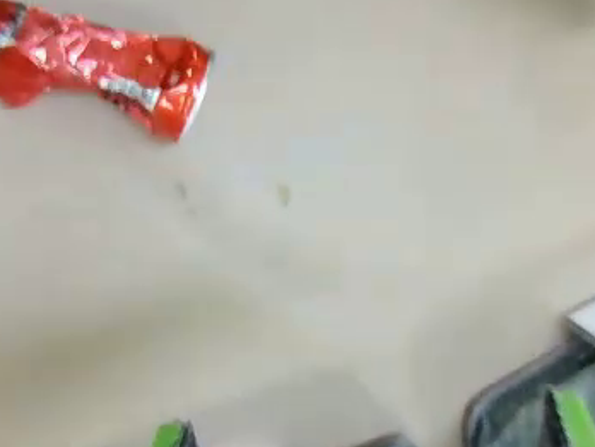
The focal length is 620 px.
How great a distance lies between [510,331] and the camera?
16.05 inches

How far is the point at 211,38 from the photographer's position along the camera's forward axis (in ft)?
1.108

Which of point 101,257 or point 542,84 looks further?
point 542,84

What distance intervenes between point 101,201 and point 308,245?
12.0 cm

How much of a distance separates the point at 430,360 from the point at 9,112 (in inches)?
11.56

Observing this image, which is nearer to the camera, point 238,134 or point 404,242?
point 238,134

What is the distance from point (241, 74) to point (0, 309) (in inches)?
7.33

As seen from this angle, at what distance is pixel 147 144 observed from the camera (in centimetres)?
32.8

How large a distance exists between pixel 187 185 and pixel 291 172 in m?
0.061

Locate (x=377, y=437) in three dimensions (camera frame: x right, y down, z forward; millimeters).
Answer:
(52, 136, 378)

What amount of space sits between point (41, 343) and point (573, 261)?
36.2 cm

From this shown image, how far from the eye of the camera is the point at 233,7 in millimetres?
341

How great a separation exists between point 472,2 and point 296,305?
0.233 m

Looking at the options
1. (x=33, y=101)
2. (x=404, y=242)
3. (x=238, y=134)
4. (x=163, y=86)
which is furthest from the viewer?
(x=404, y=242)

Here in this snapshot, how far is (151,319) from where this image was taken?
1.087 ft

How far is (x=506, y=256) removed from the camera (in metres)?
0.404

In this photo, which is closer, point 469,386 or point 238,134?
point 238,134

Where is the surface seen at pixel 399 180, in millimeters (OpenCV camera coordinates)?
(62, -26, 377)

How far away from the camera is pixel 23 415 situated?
1.014 feet

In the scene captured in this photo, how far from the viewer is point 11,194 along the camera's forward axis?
30.5 cm

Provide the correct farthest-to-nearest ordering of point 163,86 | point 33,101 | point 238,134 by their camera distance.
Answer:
point 238,134 → point 33,101 → point 163,86

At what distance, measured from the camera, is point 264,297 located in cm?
35.1

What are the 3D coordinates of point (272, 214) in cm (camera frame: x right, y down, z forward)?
(-1.4, -0.5, 35.2)
